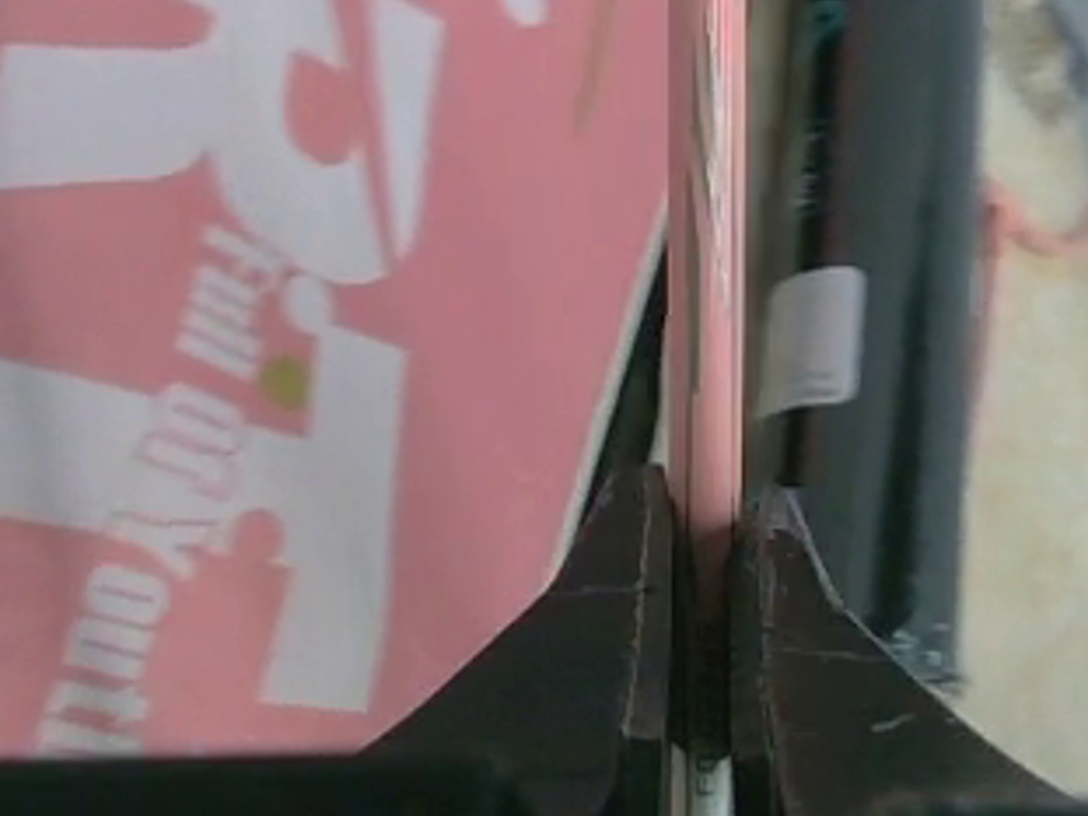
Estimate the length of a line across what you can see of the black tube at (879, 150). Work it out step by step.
Physical size ~ 6.3 cm
Edge pixels: (782, 146), (978, 156)
Size in pixels = sqrt((978 - 782)**2 + (156 - 146)**2) = 196 px
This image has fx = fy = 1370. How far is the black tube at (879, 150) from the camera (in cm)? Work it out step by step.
Distance from the camera = focal length * physical size / size in pixels = 1370 * 6.3 / 196 = 44.0 cm
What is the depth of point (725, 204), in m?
0.122
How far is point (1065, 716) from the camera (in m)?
0.552
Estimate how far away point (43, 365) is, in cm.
25.2
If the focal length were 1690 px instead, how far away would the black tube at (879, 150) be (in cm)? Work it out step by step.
Distance from the camera = focal length * physical size / size in pixels = 1690 * 6.3 / 196 = 54.3 cm
